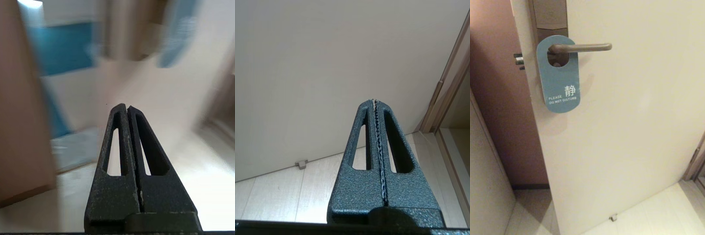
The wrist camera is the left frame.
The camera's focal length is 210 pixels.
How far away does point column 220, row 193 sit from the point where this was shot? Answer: It's roughly 112.2 centimeters from the lens.
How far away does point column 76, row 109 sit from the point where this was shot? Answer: It's roughly 162.1 centimeters from the lens.
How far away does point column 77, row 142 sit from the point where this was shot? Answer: It's roughly 142.1 centimeters from the lens.
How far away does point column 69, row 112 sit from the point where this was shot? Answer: It's roughly 159.5 centimeters from the lens.
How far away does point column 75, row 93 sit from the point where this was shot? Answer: It's roughly 174.6 centimeters from the lens.
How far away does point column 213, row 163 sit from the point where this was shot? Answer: It's roughly 124.2 centimeters from the lens.
